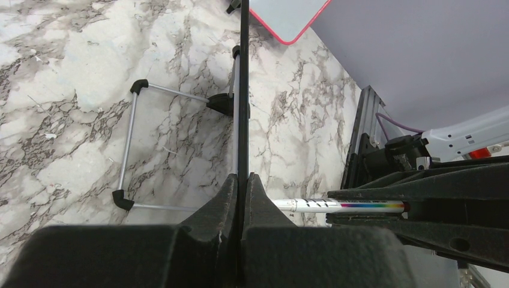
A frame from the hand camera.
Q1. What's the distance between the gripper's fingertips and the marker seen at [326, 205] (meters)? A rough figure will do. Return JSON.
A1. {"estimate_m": 0.07}

